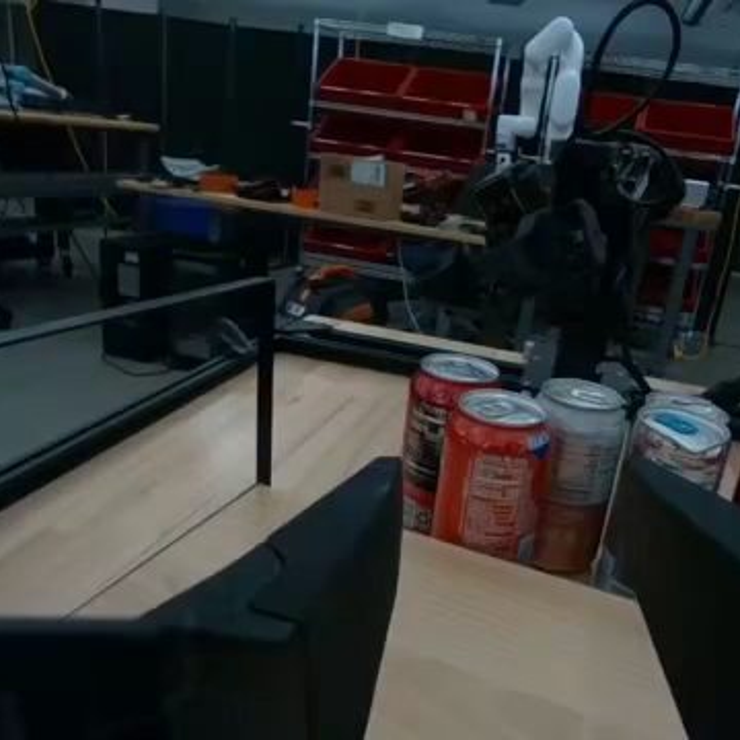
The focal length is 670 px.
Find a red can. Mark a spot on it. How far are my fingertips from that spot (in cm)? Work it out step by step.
Where the fingertips would meet: at (519, 493), depth ≈ 11.0 cm
Red can: at (496, 445), depth ≈ 38.0 cm
Forward = object depth − fingertip depth = 38.0 − 11.0 = 27.0 cm
Right of the fingertips ≈ 1.2 cm
Down from the fingertips ≈ 2.0 cm
Straight-line distance = √(forward² + right² + down²) = √(27.0² + 1.2² + 2.0²) = 27.1 cm
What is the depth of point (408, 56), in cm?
396.4
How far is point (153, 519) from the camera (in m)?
0.46
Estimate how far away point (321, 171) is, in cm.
277.9
